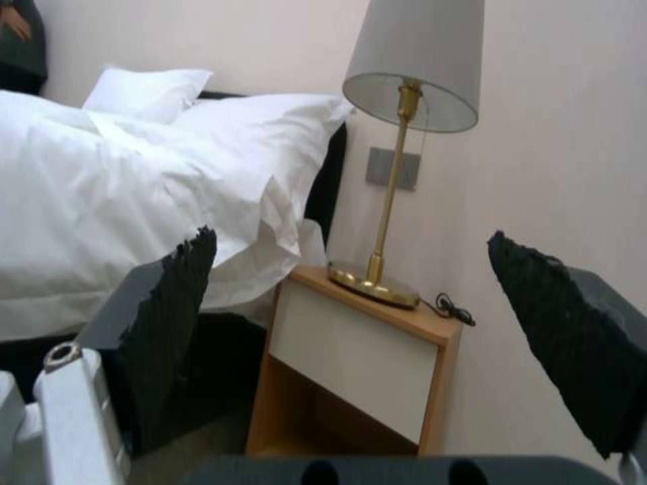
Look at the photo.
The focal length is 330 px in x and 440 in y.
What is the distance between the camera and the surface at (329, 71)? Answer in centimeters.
123.8

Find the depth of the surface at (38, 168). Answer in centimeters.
41.3

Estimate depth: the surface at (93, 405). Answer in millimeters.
62

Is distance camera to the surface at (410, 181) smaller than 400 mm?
No

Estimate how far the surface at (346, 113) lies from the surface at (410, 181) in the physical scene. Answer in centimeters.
28.5

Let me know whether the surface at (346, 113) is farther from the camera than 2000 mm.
No

